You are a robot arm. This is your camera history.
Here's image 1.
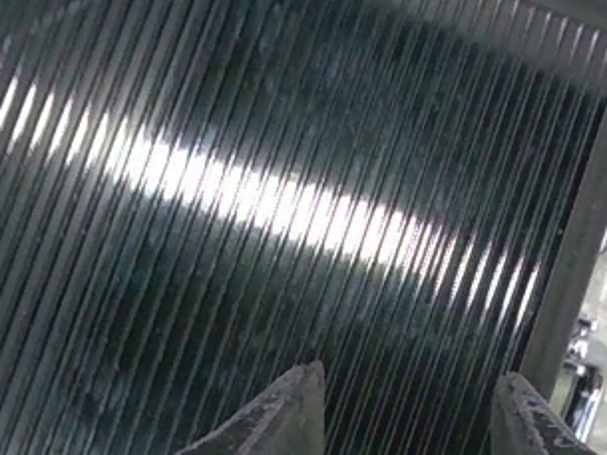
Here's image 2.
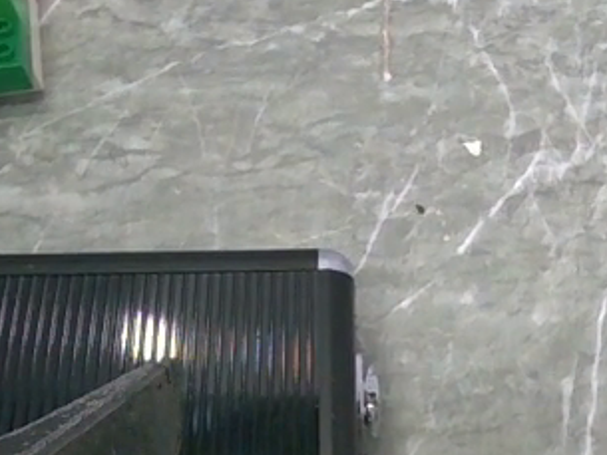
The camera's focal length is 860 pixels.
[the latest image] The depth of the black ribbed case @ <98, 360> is 346 mm.
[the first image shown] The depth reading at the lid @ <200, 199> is 242 mm.
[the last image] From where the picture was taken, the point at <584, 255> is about 433 mm away.
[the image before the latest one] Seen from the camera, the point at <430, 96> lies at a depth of 244 mm.
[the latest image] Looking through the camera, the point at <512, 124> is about 480 mm away.
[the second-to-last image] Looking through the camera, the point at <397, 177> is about 242 mm away.
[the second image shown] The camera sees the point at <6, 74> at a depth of 468 mm.
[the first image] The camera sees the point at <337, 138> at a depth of 243 mm.
